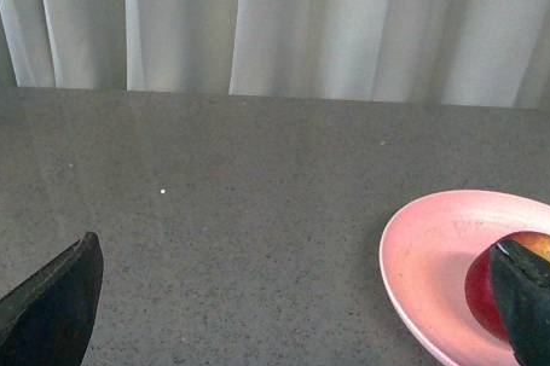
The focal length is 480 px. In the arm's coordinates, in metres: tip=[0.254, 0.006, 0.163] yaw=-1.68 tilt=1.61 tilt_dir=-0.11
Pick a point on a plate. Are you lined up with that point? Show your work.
Plate: at (436, 234)
Going straight down, the gripper lands: below the picture
Error right in the picture ≈ 0.180 m
Error up in the picture ≈ 0.289 m
Picture right, in the arm's axes = (cos(yaw), sin(yaw)) = (cos(-1.68), sin(-1.68)) = (-0.109, -0.994)
Picture up, in the arm's axes = (-sin(yaw), cos(yaw)) = (0.994, -0.109)
Move = error right × picture right + error up × picture up = 0.180 × (-0.109, -0.994) + 0.289 × (0.994, -0.109) = (0.268, -0.210) m
Goal = tip + move = (0.254, 0.006) + (0.268, -0.210) = (0.522, -0.204) m
Distance to move = √(0.268² + (-0.210)²) = 0.340 m
Lined up (within 0.02 m)? 0.340 ≥ 0.02, so no
